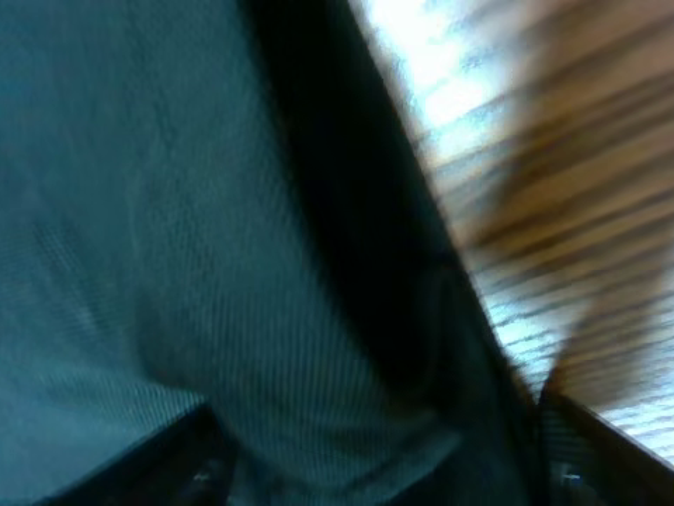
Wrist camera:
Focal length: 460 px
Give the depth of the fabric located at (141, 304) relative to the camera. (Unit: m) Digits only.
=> 0.092
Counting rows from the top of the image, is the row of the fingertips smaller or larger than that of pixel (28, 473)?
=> smaller
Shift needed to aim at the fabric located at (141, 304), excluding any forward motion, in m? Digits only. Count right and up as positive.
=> -0.050, 0.023
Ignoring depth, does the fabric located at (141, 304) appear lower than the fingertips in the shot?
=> no
